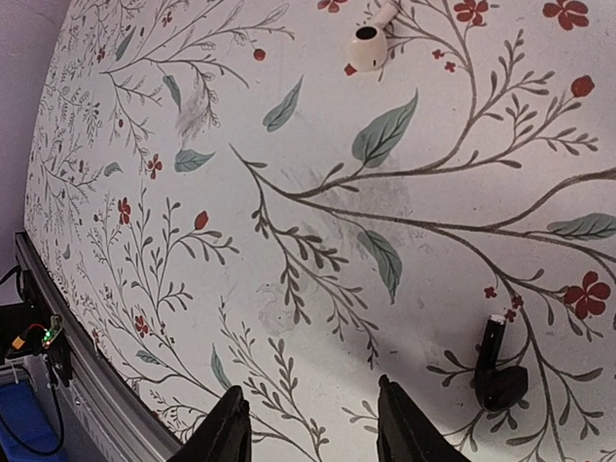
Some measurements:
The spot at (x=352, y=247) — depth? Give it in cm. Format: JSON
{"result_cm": 11.8}
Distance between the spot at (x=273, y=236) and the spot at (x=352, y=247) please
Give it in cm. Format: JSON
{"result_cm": 3.5}
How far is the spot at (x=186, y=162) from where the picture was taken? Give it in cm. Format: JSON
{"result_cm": 16.3}
